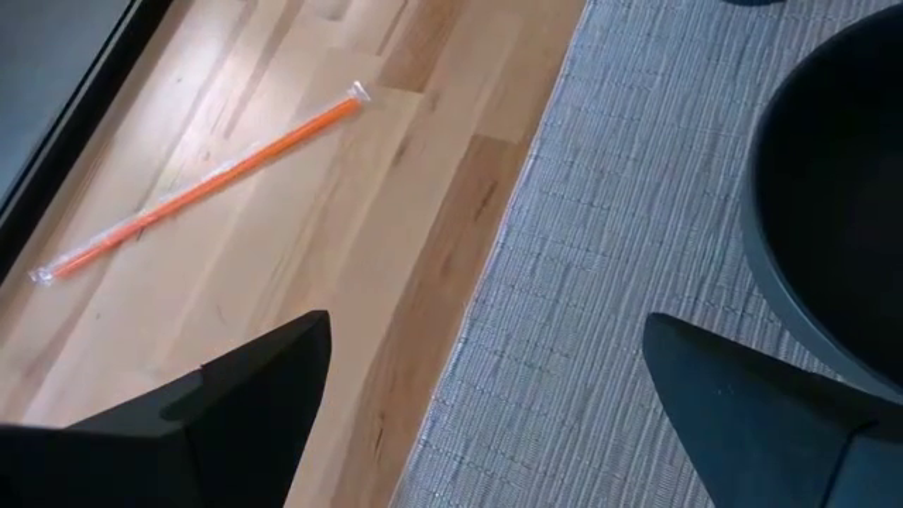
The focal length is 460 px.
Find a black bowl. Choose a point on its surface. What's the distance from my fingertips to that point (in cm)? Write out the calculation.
Where the fingertips would meet: at (497, 338), depth ~ 11.0 cm
Black bowl: at (823, 198), depth ~ 19.6 cm
Ahead = object depth - fingertip depth = 19.6 - 11.0 = 8.6 cm
Right of the fingertips ~ 15.0 cm
Down from the fingertips ~ -4.5 cm
Total distance = sqrt(ahead**2 + right**2 + down**2) = sqrt(8.6**2 + 15.0**2 + (-4.5)**2) = 17.9 cm
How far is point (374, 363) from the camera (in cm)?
25.3
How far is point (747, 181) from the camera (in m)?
0.16
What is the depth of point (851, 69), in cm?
16.8
